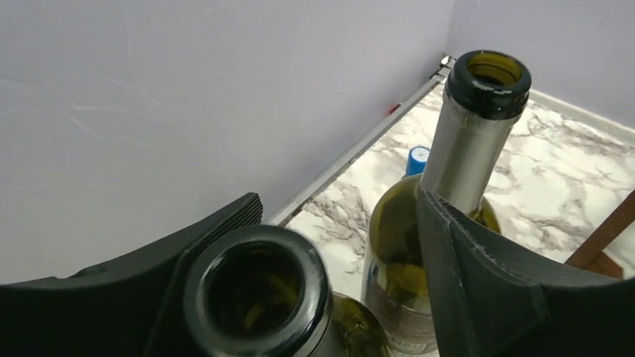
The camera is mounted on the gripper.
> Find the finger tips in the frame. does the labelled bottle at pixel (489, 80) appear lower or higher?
higher
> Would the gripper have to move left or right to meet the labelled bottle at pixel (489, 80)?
right
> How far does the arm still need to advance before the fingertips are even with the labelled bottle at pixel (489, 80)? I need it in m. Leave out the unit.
0.021
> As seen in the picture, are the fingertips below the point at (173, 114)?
yes
